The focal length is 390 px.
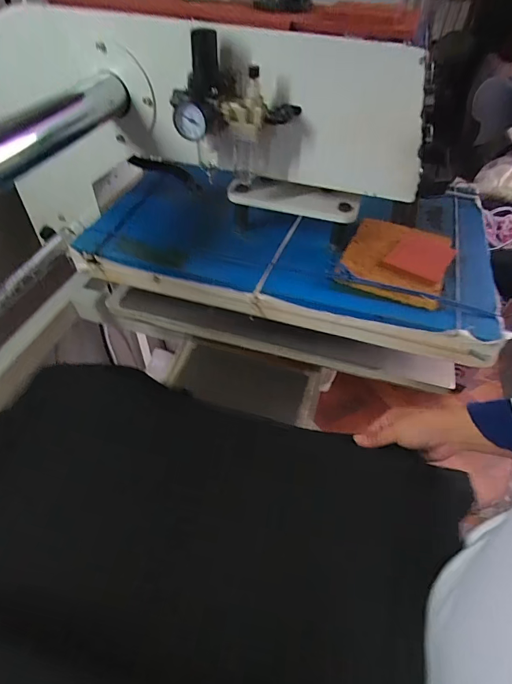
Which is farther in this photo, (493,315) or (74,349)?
(74,349)

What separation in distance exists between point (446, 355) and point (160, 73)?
50.3cm

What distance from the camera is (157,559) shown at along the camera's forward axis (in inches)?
16.96

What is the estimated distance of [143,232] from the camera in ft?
1.951

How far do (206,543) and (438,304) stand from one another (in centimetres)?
41.2

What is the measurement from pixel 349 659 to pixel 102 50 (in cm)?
73.7

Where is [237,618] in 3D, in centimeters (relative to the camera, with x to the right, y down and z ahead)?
(-1.9, 29.2, 41.1)

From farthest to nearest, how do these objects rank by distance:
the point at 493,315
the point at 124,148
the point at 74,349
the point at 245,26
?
the point at 74,349, the point at 124,148, the point at 493,315, the point at 245,26

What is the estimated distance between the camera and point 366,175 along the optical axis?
0.491 metres

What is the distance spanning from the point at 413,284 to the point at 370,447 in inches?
8.86

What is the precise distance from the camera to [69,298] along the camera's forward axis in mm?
855

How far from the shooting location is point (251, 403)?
70.2 centimetres

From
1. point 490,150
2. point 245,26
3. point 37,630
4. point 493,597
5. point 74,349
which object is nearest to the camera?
point 493,597

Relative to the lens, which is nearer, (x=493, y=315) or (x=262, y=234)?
(x=493, y=315)

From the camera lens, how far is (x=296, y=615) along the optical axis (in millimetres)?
414

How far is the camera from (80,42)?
0.483 meters

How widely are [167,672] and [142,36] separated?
0.670m

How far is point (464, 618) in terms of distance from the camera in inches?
11.59

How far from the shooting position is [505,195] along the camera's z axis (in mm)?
1756

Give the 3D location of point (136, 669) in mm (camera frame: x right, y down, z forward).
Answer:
(-115, 315, 375)

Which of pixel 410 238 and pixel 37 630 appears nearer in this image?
pixel 37 630

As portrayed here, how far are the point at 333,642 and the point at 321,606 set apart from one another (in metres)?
0.032

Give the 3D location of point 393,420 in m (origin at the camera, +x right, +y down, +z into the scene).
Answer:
(0.182, 0.104, 0.517)
